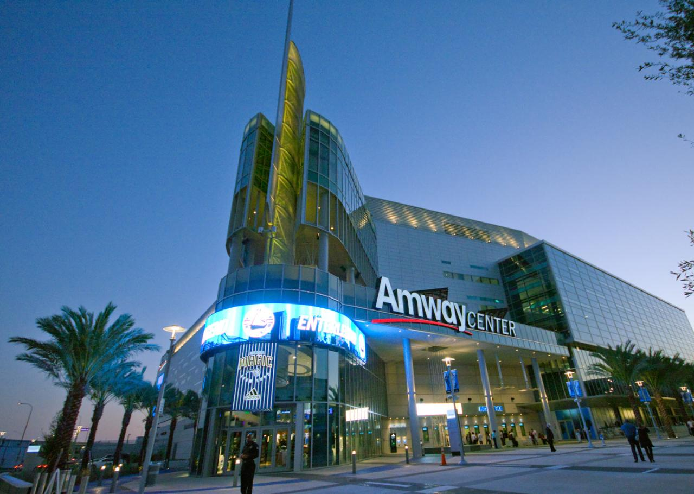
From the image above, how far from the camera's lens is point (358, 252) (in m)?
40.9

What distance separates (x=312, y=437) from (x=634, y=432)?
55.5 ft

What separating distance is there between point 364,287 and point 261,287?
33.2ft

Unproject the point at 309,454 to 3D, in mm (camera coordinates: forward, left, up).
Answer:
(21938, 2371, -13017)

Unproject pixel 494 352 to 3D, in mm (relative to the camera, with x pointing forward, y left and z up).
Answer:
(44562, -18887, -13411)

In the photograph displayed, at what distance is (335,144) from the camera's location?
37.1 metres

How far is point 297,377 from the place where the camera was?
23.3 metres

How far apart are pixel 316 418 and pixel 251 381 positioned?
497 cm

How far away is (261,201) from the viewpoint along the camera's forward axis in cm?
3425

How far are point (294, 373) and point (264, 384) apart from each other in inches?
79.4

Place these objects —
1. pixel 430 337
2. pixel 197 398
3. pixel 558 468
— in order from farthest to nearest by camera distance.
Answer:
pixel 197 398 → pixel 430 337 → pixel 558 468

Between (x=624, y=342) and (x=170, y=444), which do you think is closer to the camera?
(x=170, y=444)

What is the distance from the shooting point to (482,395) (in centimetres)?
5178

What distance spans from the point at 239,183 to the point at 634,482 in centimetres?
3356

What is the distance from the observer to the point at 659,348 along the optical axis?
71.9 metres

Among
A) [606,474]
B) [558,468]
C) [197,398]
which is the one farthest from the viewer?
[197,398]

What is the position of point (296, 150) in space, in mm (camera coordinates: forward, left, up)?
(36812, 5296, 10220)

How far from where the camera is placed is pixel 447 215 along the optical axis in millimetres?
72625

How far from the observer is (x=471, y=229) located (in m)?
72.1

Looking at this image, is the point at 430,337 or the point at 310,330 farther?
the point at 430,337

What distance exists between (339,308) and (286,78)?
2239cm

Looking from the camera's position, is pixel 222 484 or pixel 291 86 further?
pixel 291 86

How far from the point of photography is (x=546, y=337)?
48.1 m
